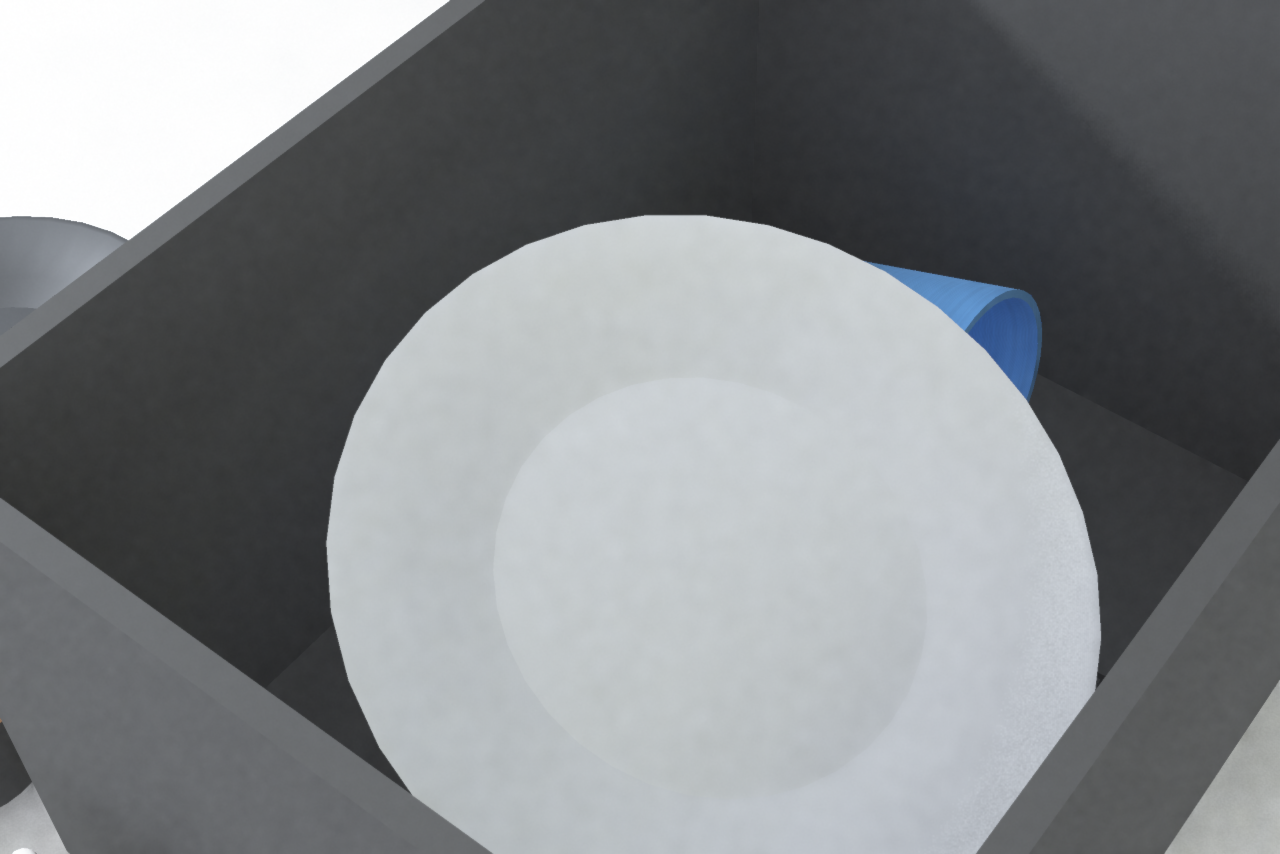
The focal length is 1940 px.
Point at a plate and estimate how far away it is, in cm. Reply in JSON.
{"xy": [707, 555], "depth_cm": 62.1}
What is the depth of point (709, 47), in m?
0.752
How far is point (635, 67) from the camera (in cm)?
71.4
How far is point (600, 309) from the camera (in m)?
0.640
